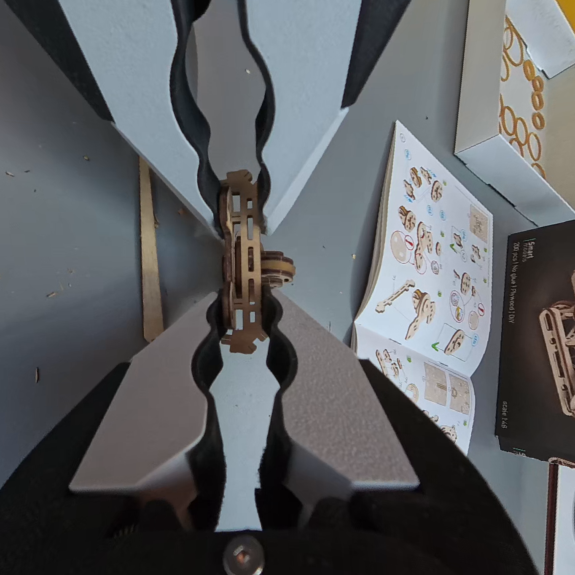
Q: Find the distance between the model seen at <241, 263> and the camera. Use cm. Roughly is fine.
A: 14 cm
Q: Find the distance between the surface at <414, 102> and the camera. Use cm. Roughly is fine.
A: 28 cm
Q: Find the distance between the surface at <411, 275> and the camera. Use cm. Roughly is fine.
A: 24 cm
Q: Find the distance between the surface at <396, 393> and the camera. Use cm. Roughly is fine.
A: 9 cm
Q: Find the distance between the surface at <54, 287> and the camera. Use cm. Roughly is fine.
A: 12 cm
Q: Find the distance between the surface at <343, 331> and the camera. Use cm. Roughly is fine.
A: 21 cm
